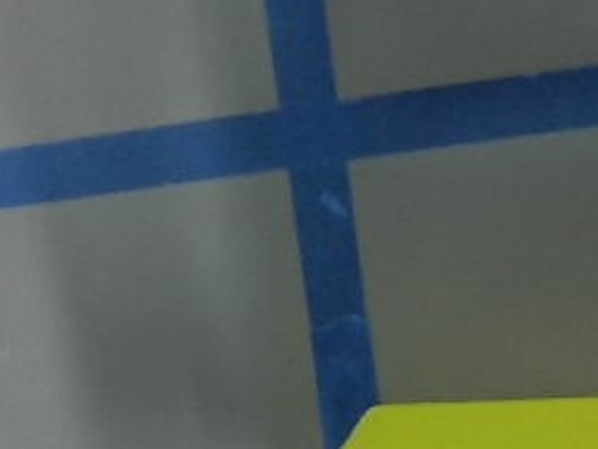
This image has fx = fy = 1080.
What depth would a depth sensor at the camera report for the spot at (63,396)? 195mm
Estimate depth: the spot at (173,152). 187mm
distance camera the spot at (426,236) 179mm
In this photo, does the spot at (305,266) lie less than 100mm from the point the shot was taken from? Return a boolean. false
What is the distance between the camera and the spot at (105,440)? 194mm
